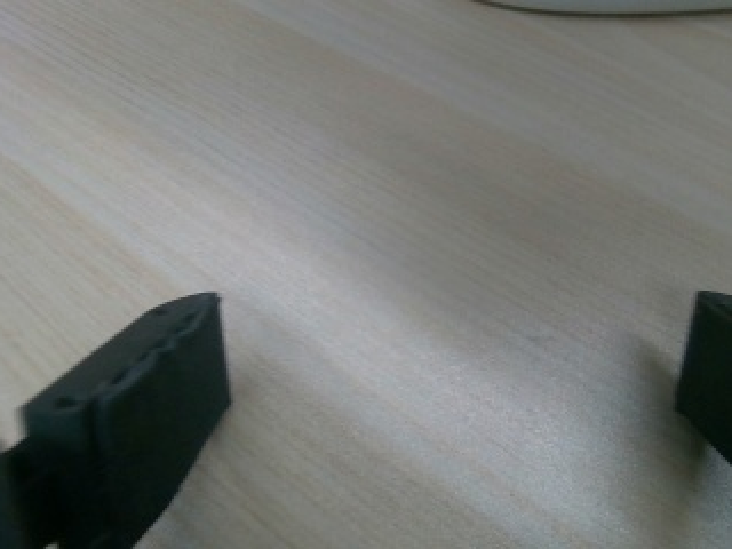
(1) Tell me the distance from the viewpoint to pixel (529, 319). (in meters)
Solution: 0.109 m
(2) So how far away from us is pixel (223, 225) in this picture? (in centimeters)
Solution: 12.7 cm
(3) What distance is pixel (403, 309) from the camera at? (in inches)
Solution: 4.4 in
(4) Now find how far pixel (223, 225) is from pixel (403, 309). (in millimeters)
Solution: 51 mm
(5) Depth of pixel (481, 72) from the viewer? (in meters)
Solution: 0.146 m
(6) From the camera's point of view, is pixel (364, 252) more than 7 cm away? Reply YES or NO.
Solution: YES
